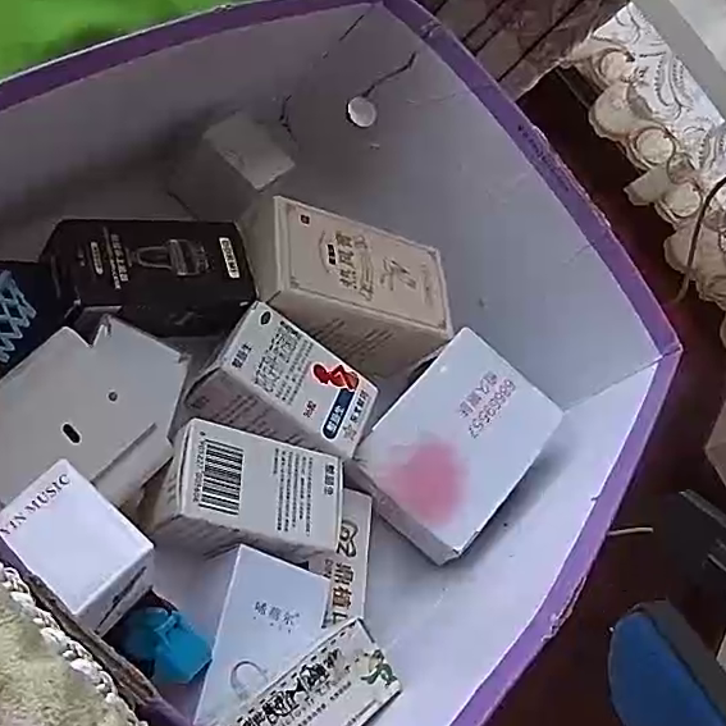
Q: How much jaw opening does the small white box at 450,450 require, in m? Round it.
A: Roughly 0.07 m.
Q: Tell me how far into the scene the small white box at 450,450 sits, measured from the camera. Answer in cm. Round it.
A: Maybe 34 cm.
